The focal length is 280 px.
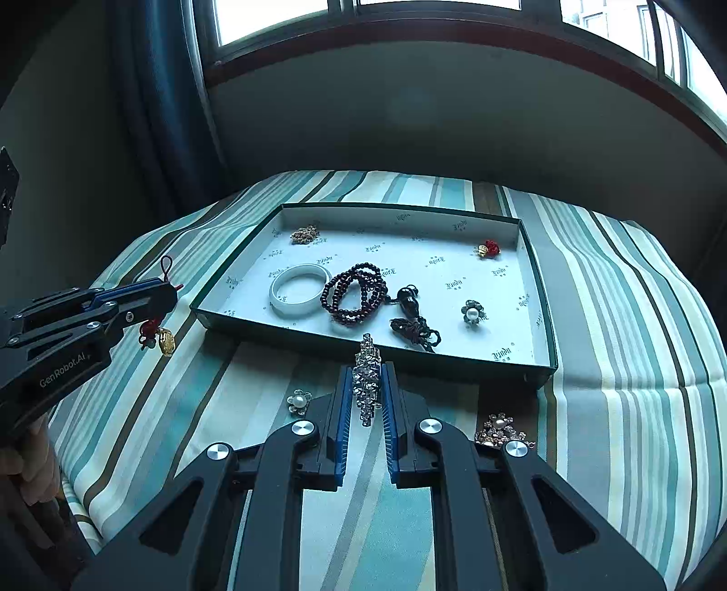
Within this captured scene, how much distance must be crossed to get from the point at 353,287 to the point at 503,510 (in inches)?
9.88

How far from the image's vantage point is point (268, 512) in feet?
0.145

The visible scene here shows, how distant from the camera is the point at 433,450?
70 millimetres

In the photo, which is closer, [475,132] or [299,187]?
[299,187]

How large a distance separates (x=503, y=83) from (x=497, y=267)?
0.581 meters

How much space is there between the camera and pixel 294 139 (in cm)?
75.2

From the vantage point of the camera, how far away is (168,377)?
0.226 m

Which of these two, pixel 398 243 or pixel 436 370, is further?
pixel 398 243

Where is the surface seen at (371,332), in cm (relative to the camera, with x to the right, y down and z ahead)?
(0.4, 2.5, 24.5)

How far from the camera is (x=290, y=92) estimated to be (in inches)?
24.98

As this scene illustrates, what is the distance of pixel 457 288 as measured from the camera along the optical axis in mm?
272

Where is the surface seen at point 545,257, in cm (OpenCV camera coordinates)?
(23.0, -6.1, 30.2)

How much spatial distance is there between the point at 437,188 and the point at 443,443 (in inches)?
18.39

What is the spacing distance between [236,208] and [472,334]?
52.1cm

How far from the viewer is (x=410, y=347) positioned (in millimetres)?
229

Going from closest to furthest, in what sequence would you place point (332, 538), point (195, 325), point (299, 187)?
point (332, 538) < point (195, 325) < point (299, 187)

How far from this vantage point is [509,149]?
0.599m
